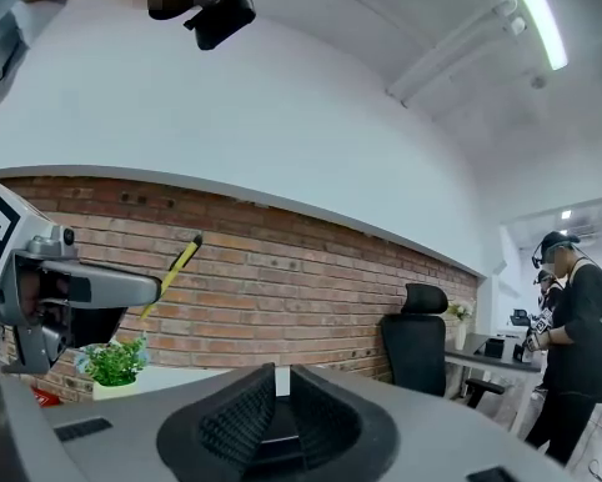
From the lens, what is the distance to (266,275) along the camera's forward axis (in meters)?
0.781

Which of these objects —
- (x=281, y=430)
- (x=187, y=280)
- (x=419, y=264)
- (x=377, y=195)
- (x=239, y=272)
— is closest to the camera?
(x=281, y=430)

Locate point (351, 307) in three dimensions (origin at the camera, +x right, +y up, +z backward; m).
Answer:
(0.274, -0.348, -0.947)

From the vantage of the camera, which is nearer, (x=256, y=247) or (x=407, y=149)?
(x=256, y=247)

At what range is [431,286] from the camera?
3.535 ft

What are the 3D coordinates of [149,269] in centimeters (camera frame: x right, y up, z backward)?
(-57.1, -9.0, -57.6)

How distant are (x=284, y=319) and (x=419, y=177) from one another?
4.618 ft

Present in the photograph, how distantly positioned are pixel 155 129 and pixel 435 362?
1873 mm

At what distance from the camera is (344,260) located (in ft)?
3.241

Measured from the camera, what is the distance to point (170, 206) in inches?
26.09

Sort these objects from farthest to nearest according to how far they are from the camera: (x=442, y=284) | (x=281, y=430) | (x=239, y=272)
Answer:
1. (x=442, y=284)
2. (x=239, y=272)
3. (x=281, y=430)

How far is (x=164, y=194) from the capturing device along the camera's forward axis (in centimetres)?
66.0

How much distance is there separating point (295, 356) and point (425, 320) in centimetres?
88.3

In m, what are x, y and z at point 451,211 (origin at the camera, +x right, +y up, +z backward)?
(1.387, 0.307, -1.529)

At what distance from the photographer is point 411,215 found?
1.148 metres

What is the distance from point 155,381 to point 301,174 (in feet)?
3.179

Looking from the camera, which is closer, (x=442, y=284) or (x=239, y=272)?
(x=239, y=272)

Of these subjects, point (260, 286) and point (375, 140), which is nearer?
point (260, 286)

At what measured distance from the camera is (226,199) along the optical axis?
0.777 meters

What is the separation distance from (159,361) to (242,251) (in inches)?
22.03

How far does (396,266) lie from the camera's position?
3.896ft

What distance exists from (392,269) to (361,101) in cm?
123.7

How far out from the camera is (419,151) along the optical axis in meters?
1.482
